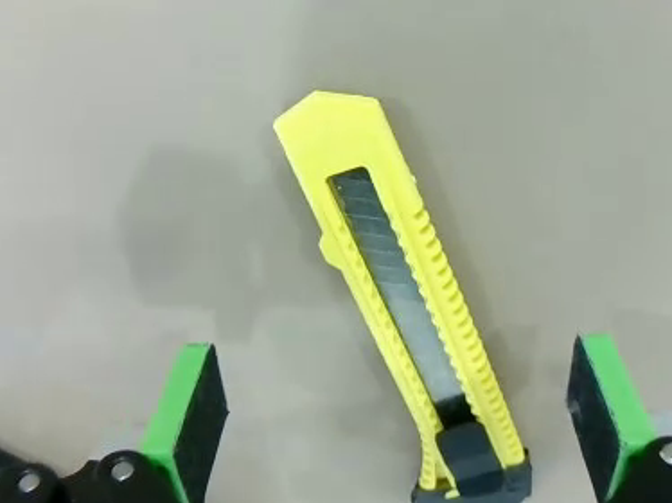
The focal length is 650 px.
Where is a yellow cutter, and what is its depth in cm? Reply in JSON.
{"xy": [378, 234], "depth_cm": 14.9}
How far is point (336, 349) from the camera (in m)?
0.17
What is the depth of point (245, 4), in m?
0.13
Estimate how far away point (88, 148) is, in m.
0.15
